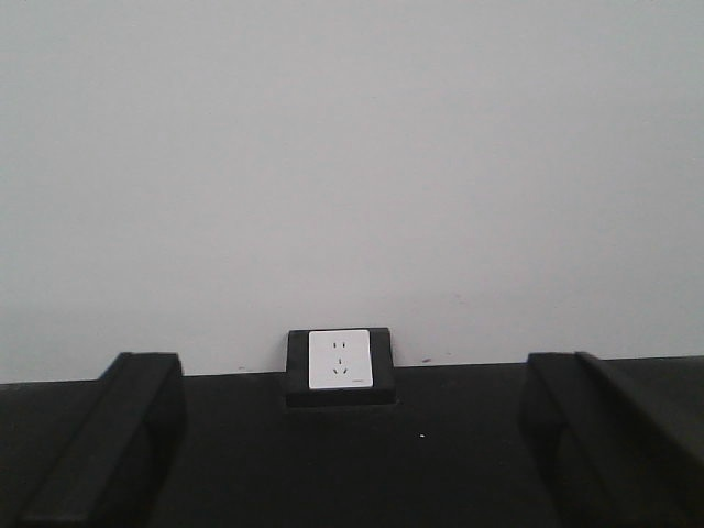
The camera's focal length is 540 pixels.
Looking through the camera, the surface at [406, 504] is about 22.2 in away.
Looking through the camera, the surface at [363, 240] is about 29.6 in away.
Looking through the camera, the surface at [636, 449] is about 3.4 in away.
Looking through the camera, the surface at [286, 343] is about 31.6 in away.
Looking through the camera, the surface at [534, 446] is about 4.2 in away.
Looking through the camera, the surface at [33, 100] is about 26.5 in away.
